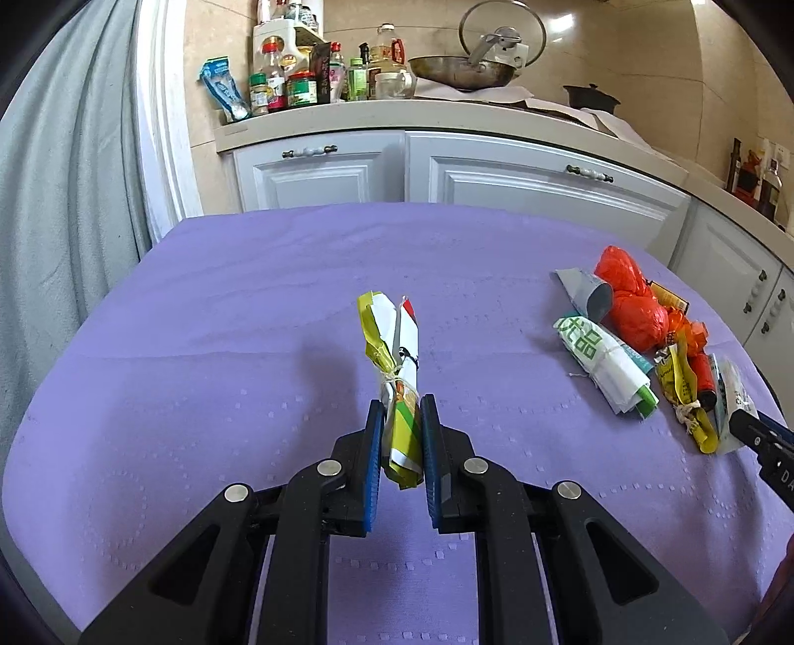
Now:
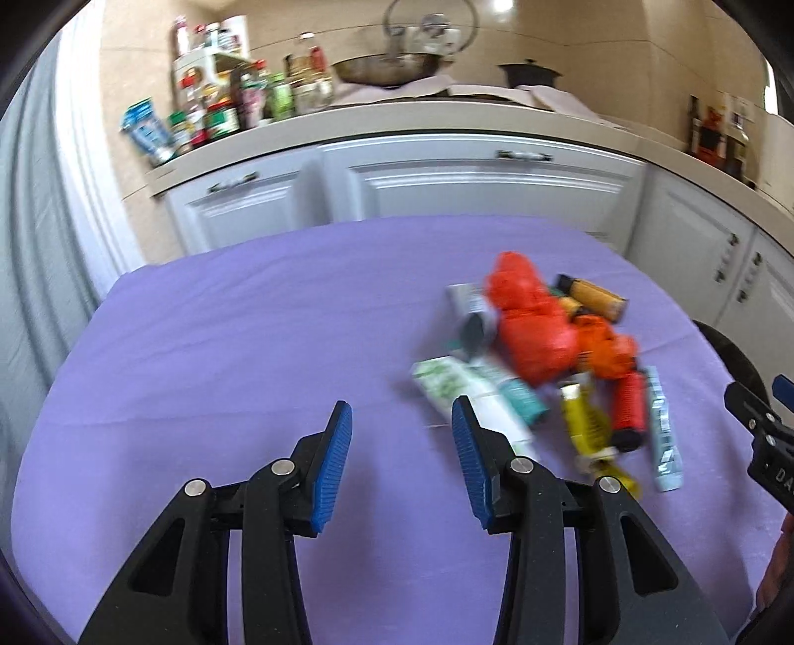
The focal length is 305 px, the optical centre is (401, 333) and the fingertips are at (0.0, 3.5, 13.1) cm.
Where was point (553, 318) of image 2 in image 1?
[653, 300]
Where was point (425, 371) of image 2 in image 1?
[569, 326]
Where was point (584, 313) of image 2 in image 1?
[665, 305]
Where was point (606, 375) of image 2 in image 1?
[687, 351]
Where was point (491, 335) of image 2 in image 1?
[610, 306]
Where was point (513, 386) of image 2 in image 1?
[626, 347]
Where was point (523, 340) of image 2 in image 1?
[632, 313]
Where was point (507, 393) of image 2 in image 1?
[626, 350]
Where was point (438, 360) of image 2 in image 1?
[576, 318]
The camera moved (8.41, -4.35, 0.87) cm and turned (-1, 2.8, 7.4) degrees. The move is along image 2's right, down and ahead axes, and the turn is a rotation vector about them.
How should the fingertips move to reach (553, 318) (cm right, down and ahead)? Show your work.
In image 1: (653, 300)
Lens distortion: too large to triangulate
Depth by eye ≈ 17.5 cm
Right of the camera ≈ 9.6 cm
Down from the camera ≈ -0.9 cm
From the fingertips = (right, down, depth) − fingertips = (9.6, -0.9, 17.5) − (0.0, 3.5, 13.1) = (9.6, -4.4, 4.4) cm
Is that point where the fingertips would close? no
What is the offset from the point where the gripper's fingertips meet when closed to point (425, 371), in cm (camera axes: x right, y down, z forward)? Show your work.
In image 1: (569, 326)
Lens distortion: too large to triangulate
Depth by eye ≈ 17.8 cm
Right of the camera = (x − centre x) × depth ÷ focal length = (425 − 401) × 17.8 ÷ 305 = 1.4 cm
Down from the camera = (y − centre y) × depth ÷ focal length = (371 − 333) × 17.8 ÷ 305 = 2.2 cm
From the fingertips = (right, down, depth) − fingertips = (1.4, 2.2, 17.8) − (0.0, 3.5, 13.1) = (1.4, -1.3, 4.7) cm
Is that point where the fingertips would close? no
